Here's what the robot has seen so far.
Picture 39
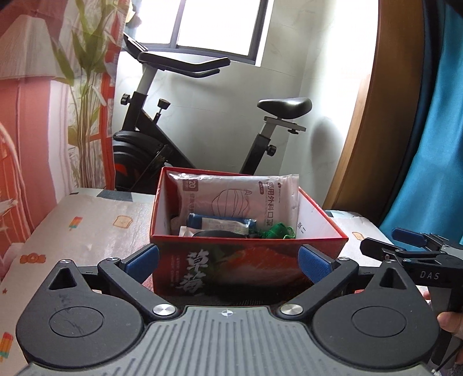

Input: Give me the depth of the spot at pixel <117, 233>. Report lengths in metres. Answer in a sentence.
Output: The scene depth at the spot at pixel <117, 233> is 0.401 meters.
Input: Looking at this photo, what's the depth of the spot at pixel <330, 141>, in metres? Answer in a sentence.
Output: From the viewpoint of this photo, the spot at pixel <330, 141> is 0.822 meters away.
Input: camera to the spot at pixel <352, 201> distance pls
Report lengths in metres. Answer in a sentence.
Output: The spot at pixel <352, 201> sits 0.758 meters from the camera.
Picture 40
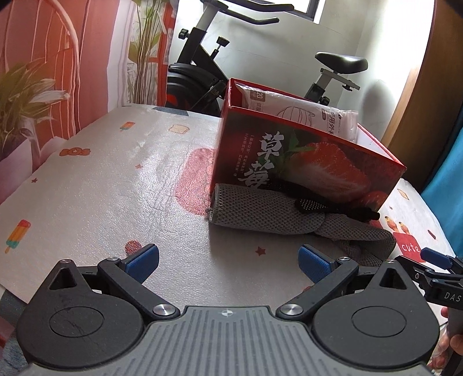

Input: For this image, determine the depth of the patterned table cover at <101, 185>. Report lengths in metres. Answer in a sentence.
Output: In this image, the depth of the patterned table cover at <101, 185> is roughly 0.264 meters.
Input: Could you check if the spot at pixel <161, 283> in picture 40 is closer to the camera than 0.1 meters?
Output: No
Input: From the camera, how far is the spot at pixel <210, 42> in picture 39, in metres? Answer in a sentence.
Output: The spot at pixel <210, 42> in picture 39 sits 1.072 meters from the camera.
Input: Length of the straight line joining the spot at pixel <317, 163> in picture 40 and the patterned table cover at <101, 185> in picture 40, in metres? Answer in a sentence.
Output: Measured in 3D, the distance from the spot at pixel <317, 163> in picture 40 to the patterned table cover at <101, 185> in picture 40 is 0.295 meters.
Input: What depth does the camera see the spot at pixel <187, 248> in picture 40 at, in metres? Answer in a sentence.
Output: The spot at pixel <187, 248> in picture 40 appears at a camera distance of 0.227 meters.
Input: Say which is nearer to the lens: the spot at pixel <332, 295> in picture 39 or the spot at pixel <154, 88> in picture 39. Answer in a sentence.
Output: Looking at the spot at pixel <332, 295> in picture 39 and the spot at pixel <154, 88> in picture 39, the camera sits closer to the spot at pixel <332, 295> in picture 39.
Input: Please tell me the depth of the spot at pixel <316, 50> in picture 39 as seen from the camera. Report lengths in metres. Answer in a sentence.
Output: The spot at pixel <316, 50> in picture 39 sits 0.913 meters from the camera.
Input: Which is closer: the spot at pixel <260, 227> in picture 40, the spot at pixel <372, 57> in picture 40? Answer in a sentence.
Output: Of the two, the spot at pixel <260, 227> in picture 40 and the spot at pixel <372, 57> in picture 40, the one nearest the camera is the spot at pixel <260, 227> in picture 40.
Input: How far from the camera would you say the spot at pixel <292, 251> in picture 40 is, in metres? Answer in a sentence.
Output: From the look of it, the spot at pixel <292, 251> in picture 40 is 0.255 meters from the camera.
